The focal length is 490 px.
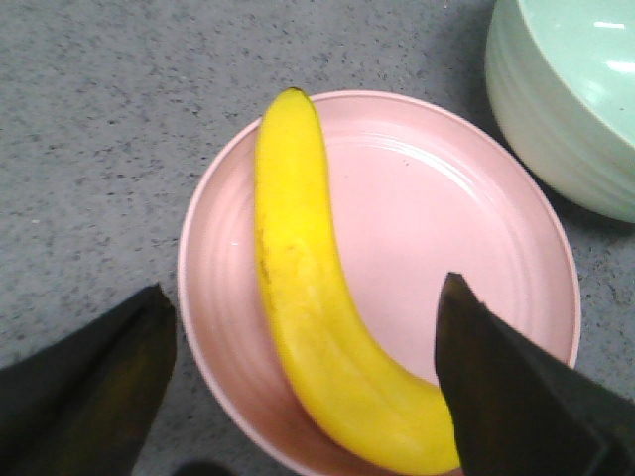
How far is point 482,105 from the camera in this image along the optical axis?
1.056ft

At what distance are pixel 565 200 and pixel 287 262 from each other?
0.193 m

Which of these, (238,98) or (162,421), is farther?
(238,98)

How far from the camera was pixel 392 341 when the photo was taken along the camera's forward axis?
0.792ft

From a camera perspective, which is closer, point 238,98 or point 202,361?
point 202,361

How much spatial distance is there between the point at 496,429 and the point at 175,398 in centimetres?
16.4

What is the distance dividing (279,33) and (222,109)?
73 mm

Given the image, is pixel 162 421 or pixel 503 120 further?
pixel 503 120

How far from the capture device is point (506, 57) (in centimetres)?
24.0

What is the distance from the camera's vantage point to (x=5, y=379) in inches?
2.81

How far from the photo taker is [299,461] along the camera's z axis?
189 mm

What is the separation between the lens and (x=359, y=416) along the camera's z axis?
0.185 m

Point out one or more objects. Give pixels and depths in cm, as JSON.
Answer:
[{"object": "plate", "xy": [446, 218], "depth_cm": 27.7}, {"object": "banana", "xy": [299, 278], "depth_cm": 20.2}]

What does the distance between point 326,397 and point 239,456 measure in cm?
5.3

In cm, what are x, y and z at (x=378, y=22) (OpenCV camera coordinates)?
(4.2, -13.5, 34.1)

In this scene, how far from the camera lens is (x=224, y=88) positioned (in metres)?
0.292

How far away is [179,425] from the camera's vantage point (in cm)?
21.1

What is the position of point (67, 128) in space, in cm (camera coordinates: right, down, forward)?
(-13.4, -4.7, 26.3)
